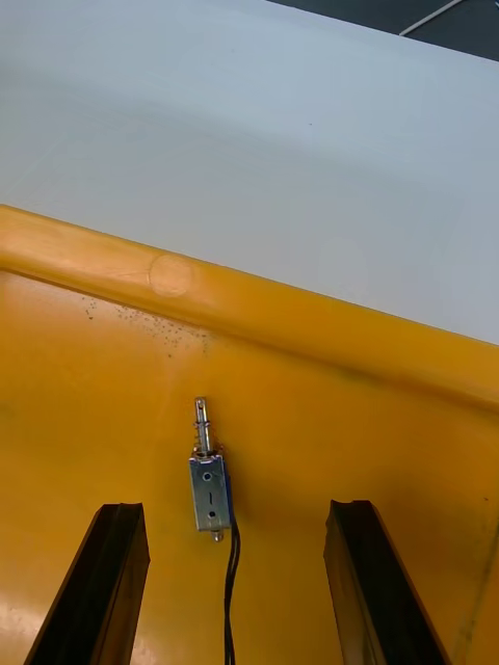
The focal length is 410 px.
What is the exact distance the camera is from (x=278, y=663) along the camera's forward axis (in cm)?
17.5

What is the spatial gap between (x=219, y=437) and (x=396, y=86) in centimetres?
17.6

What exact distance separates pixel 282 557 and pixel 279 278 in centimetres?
12.1

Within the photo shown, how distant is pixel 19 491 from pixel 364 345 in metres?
0.16

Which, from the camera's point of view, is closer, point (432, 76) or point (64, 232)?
point (64, 232)

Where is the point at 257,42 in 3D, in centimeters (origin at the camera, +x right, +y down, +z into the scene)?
(0.8, -12.8, 18.5)

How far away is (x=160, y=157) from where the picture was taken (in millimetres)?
183

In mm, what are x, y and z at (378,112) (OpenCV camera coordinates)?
(63, -95, 183)

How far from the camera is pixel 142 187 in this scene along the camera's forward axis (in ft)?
0.60

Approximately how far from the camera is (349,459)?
0.18 m

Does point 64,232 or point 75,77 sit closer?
point 64,232

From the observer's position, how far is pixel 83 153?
18.4cm

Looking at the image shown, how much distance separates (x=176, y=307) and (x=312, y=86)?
133mm

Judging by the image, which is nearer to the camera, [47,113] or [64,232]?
[64,232]

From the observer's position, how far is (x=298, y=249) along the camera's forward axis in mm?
181

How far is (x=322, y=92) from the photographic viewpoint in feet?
0.60

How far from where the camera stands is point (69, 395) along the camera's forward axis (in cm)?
17.9

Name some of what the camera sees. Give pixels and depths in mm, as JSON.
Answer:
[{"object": "thin black lead", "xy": [229, 593], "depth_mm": 176}]
